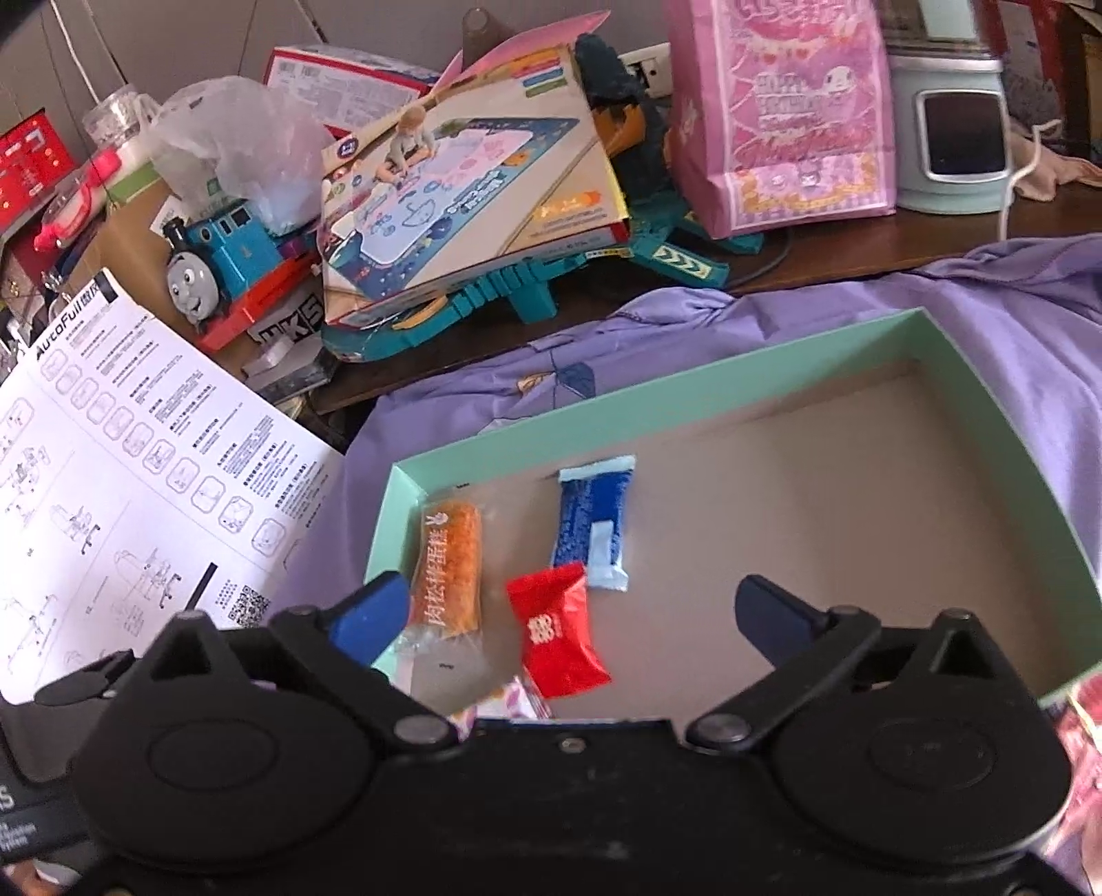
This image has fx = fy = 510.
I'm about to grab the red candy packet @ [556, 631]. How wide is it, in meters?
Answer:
Around 0.038 m
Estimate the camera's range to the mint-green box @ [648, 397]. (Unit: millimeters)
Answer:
Around 318 mm
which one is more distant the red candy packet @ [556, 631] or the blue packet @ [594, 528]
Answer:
The blue packet
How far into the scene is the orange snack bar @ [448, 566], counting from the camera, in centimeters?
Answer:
Around 31.0 cm
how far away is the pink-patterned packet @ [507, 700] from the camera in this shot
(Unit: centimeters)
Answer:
Around 25.8 cm
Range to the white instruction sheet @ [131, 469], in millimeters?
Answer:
Around 428 mm
